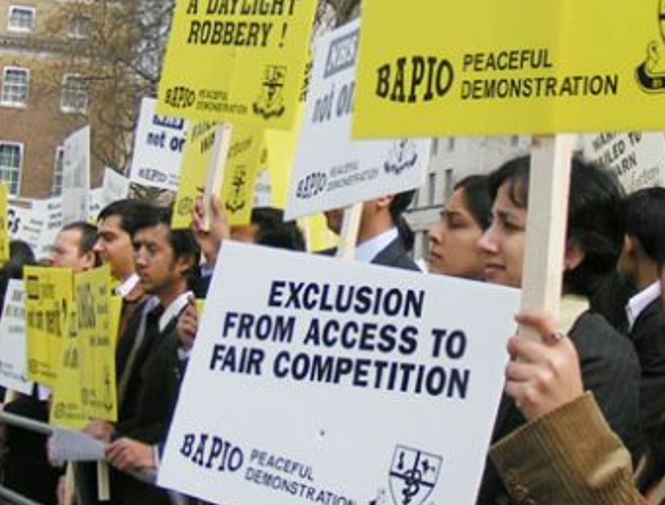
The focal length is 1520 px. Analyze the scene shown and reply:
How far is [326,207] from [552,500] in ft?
6.93

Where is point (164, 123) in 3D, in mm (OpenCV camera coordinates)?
(-967, -747, 8882)

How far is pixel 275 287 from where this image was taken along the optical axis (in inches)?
118

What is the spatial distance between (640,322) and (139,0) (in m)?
24.6

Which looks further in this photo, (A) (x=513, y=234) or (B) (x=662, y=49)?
(A) (x=513, y=234)

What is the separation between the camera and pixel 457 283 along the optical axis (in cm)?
257

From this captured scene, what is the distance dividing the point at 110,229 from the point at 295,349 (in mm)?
3459

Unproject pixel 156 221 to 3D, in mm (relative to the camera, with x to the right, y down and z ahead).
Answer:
(-643, -116, 5663)

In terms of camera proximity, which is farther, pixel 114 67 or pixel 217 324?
pixel 114 67

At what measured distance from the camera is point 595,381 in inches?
116

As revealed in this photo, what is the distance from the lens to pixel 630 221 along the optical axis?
14.4 feet

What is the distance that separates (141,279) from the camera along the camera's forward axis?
5594 millimetres

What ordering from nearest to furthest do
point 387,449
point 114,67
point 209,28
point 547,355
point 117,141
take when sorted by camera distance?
point 547,355 → point 387,449 → point 209,28 → point 114,67 → point 117,141

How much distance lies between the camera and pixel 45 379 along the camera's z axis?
583 cm

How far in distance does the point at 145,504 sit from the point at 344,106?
1.25m

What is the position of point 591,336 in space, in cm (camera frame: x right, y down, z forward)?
(52, 17, 303)

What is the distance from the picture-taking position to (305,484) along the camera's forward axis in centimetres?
278

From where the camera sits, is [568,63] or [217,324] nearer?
[568,63]

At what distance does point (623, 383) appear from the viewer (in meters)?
2.99

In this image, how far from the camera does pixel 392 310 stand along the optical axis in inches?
106

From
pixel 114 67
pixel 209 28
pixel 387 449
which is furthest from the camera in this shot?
pixel 114 67

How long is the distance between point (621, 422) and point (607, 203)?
0.73 m

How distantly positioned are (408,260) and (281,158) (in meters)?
2.28
